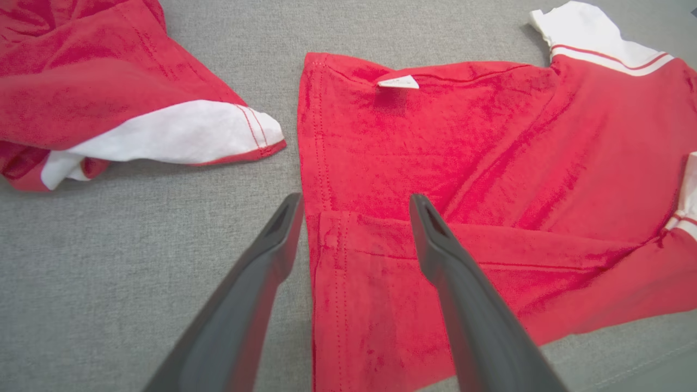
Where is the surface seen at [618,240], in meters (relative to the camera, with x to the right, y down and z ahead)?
(0.203, 0.040, 0.189)

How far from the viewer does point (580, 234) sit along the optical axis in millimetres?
188

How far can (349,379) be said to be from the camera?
0.139 metres

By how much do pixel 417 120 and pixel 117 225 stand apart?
0.687ft

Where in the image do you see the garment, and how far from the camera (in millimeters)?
(462, 152), 196 millimeters

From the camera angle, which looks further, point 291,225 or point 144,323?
point 144,323

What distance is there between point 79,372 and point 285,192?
0.148m

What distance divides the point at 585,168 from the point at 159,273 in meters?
0.303

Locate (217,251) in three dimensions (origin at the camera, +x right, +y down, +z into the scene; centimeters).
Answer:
(-7.8, 3.9, 15.7)

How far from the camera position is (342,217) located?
163 millimetres

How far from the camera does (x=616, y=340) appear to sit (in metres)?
0.180

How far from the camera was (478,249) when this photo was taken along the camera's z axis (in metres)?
0.162

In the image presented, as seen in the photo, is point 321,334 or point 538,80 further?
point 538,80

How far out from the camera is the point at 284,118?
191 mm

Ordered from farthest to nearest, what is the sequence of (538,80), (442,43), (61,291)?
(442,43) > (538,80) > (61,291)

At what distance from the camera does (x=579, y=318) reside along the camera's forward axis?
0.158 meters

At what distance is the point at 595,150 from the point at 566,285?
112 mm

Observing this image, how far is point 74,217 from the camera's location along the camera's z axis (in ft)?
0.499
